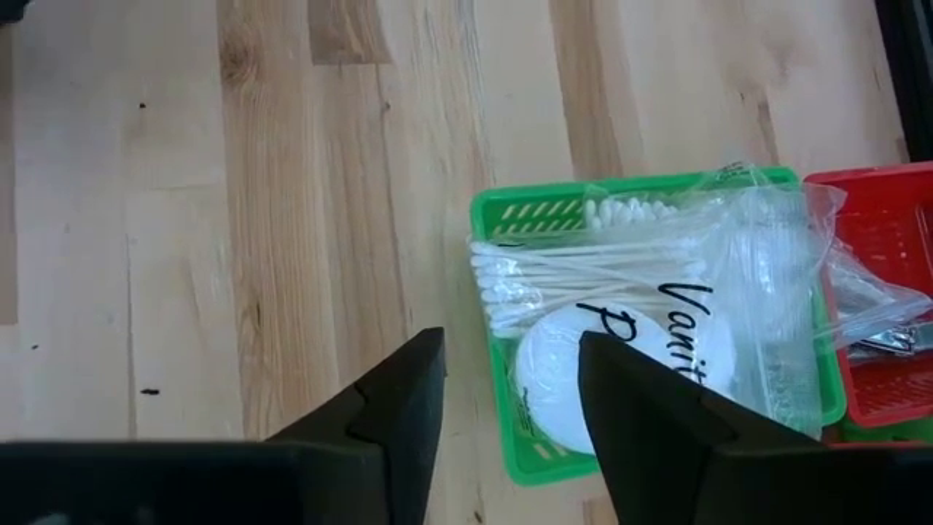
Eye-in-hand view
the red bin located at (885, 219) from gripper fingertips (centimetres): 30.2
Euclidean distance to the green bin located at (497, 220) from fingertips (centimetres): 8.9
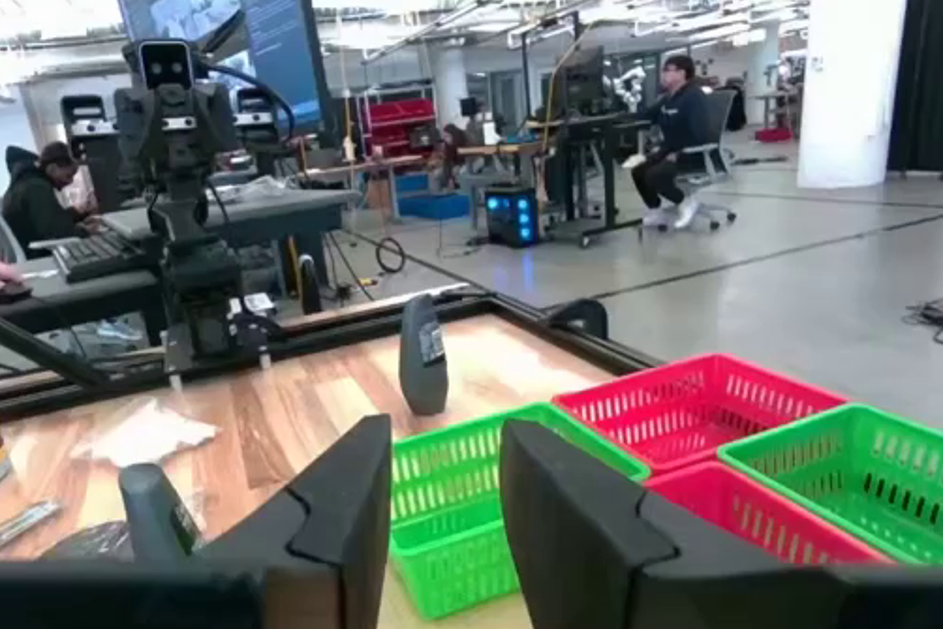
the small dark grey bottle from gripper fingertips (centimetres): 43.2
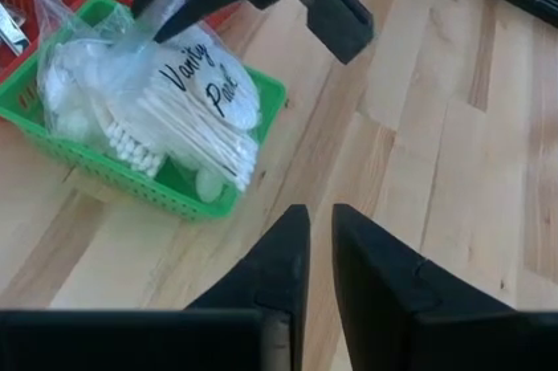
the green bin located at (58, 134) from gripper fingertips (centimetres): 19.3
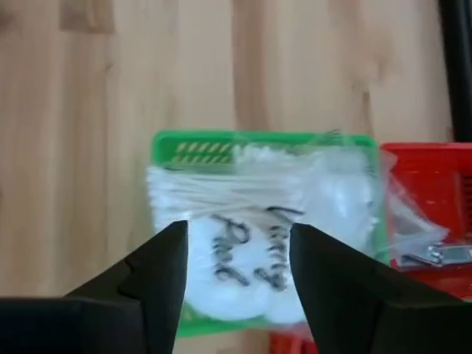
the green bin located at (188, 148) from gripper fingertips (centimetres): 9.0
